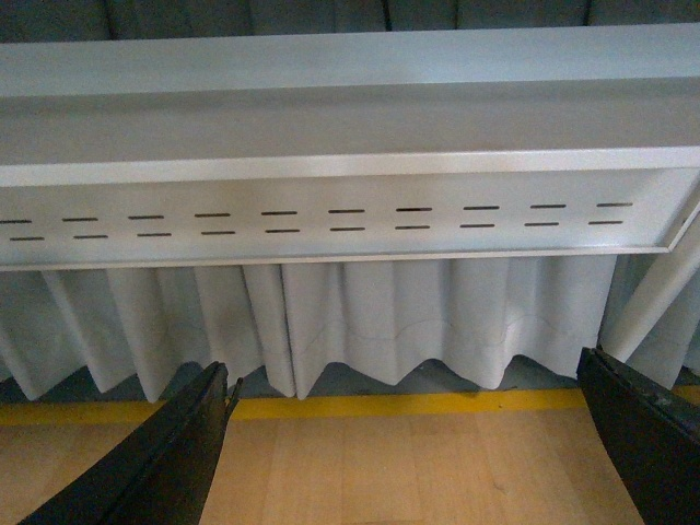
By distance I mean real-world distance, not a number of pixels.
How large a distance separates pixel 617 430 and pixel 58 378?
3.053ft

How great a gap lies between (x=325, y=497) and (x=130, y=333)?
40.8cm

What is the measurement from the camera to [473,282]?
0.717m

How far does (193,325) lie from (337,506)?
0.384 m

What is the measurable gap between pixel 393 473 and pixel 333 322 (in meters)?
0.264

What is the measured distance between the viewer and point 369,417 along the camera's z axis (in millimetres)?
800

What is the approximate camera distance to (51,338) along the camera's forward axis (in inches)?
30.31

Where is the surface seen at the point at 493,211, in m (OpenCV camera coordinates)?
(0.182, -0.072, 0.554)

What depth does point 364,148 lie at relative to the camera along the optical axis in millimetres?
424

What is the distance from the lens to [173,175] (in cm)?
42.2

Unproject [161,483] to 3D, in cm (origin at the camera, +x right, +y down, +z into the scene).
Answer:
(-3.1, 3.6, 7.1)

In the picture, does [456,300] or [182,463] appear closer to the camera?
[182,463]

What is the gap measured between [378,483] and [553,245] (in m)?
0.451

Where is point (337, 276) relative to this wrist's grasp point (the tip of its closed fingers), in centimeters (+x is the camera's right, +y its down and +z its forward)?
(-2.9, -0.9, 59.9)

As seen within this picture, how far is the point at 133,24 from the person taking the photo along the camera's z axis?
1.662ft

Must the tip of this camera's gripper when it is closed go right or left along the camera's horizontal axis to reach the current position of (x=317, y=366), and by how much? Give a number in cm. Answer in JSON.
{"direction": "left", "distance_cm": 6.5}

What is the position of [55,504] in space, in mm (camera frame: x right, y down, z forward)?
(-42, 34, 62)

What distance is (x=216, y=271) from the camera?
2.276 feet

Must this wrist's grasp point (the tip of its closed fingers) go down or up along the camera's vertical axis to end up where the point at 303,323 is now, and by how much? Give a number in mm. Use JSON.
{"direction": "down", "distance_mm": 66}

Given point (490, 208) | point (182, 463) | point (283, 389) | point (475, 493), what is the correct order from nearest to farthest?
point (182, 463)
point (490, 208)
point (475, 493)
point (283, 389)

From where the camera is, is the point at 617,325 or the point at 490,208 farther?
the point at 617,325

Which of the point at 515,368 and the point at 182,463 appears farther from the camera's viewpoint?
the point at 515,368

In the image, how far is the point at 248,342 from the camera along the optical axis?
778 millimetres

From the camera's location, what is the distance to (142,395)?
91.4 cm

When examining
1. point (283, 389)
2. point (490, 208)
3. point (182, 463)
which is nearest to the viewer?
point (182, 463)

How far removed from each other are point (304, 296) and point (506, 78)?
40.9cm

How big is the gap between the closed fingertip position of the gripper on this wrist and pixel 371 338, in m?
0.619
